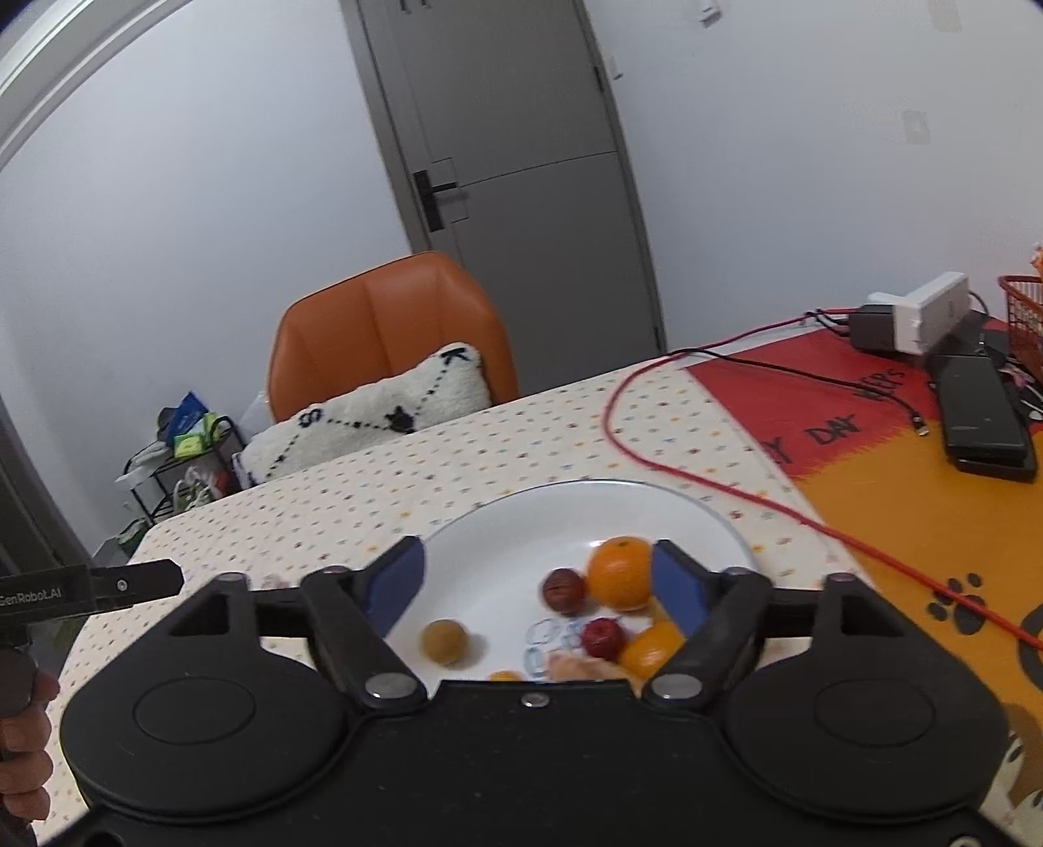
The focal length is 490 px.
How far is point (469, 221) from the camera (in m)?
1.678
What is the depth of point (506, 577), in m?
0.292
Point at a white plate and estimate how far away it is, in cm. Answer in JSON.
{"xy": [490, 559], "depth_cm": 29.7}
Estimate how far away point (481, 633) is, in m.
0.261
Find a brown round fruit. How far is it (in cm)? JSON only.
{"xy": [443, 639], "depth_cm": 23.8}
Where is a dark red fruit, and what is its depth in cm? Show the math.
Position in the image: (562, 589)
Opposite edges: (541, 591), (586, 591)
Span in the image = 586 - 541 = 45 px
Real span ~ 2.4 cm
Depth = focal length * real span / span in the image = 490 * 2.4 / 45 = 26.1 cm
